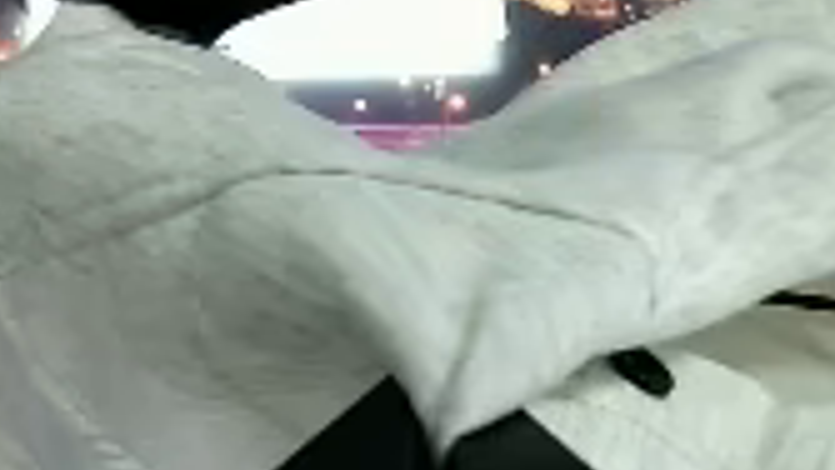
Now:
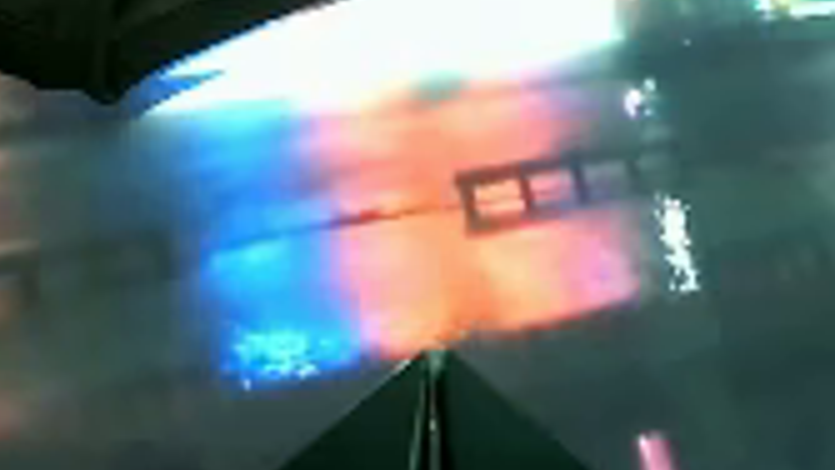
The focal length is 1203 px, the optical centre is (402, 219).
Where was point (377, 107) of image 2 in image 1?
[466, 71]
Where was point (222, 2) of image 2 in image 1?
out of view
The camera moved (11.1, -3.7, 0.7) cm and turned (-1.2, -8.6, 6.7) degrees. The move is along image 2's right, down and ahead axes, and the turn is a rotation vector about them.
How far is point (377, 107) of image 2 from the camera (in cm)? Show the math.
Same point in image 1: (466, 71)
Lens distortion: small
Without the rotation = (466, 71) rotated by (1.2, 8.6, -6.7) degrees = (630, 25)
Parallax in x = 630 - 377 = 253 px
Pixels from centre = 630 - 402 = 228 px
Depth = (focal length * move right - pixels from centre * move ahead) / parallax = (1203 * 11.1 - 228 * 0.7) / 253 = (13353.3 - 159.6) / 253 = 13193.7 / 253 = 52.1 cm
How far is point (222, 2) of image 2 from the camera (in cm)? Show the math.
Same point in image 1: out of view, so can't triangulate
Depth ≈ 52.6 cm
